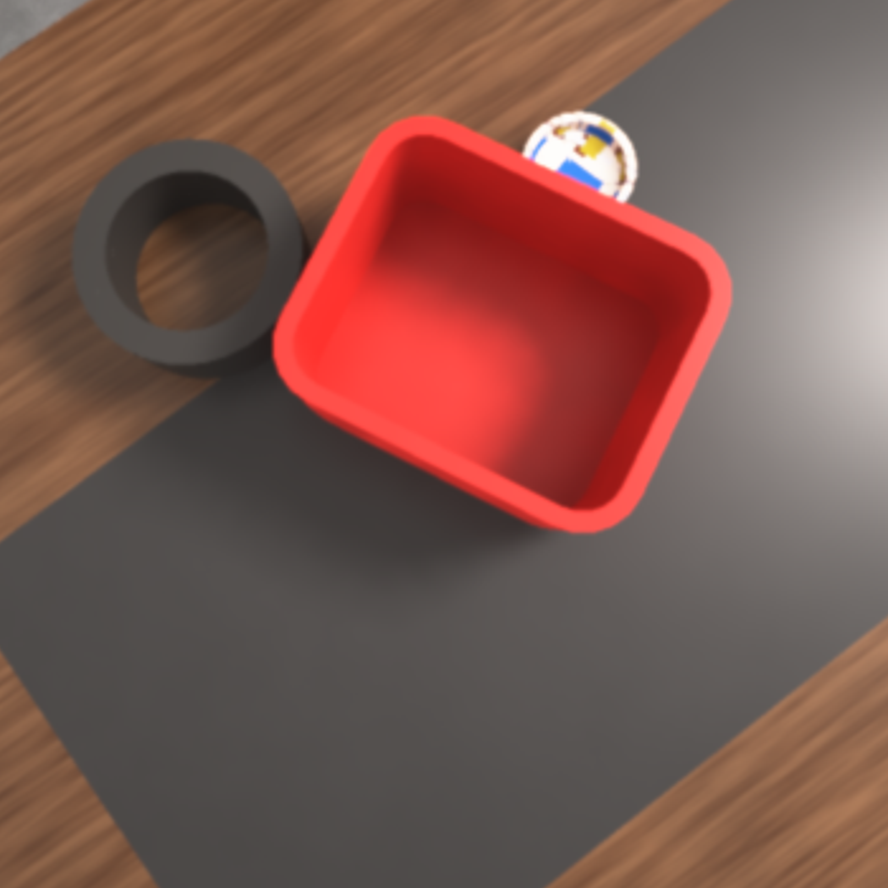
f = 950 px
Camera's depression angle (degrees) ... 86 deg
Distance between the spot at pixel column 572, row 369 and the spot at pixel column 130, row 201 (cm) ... 23 centimeters
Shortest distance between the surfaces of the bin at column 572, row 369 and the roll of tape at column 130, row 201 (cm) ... 1 centimeter
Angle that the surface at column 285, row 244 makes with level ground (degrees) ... 0 deg
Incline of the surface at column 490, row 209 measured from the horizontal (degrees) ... 90 deg
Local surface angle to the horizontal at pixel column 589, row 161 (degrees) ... 0 deg
